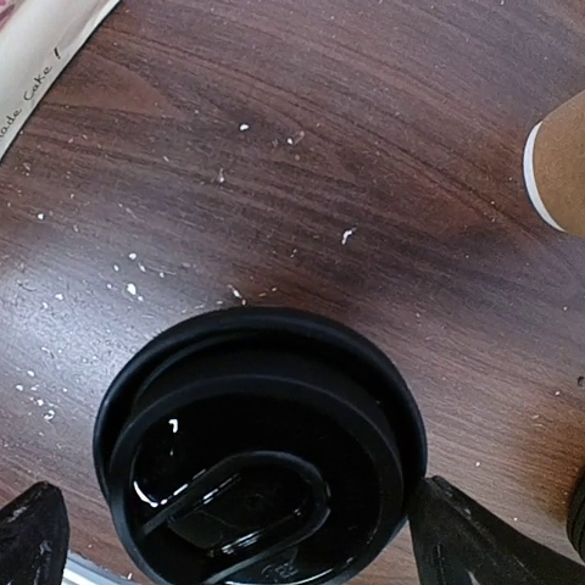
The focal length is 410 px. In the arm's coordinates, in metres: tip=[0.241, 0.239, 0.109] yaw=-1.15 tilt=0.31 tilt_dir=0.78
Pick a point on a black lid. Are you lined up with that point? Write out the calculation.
Black lid: pixel (260, 451)
Spot straight below the gripper: (238, 511)
Error right in the image ≈ 0.006 m
Error up in the image ≈ 0.018 m
Image right, in the arm's axes = (cos(yaw), sin(yaw)) = (cos(-1.15), sin(-1.15)) = (0.408, -0.913)
Image up, in the arm's axes = (-sin(yaw), cos(yaw)) = (0.913, 0.408)
Move = error right × image right + error up × image up = 0.006 × (0.408, -0.913) + 0.018 × (0.913, 0.408) = (0.019, 0.002) m
New position = tip + move = (0.241, 0.239) + (0.019, 0.002) = (0.260, 0.241) m
Length of the move = √(0.019² + 0.002²) = 0.019 m
Lined up (within 0.02 m)? 0.019 < 0.02, so yes
